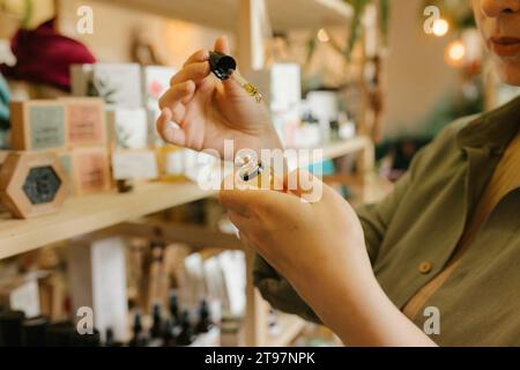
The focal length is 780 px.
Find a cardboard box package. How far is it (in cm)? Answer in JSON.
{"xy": [38, 125], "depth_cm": 88.2}
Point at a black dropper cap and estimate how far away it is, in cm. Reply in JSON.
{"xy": [203, 318], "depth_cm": 129.3}
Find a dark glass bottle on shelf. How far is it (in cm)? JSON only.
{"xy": [156, 327], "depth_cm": 126.9}
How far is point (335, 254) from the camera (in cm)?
69.4
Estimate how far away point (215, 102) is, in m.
0.860
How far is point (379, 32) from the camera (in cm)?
166.2
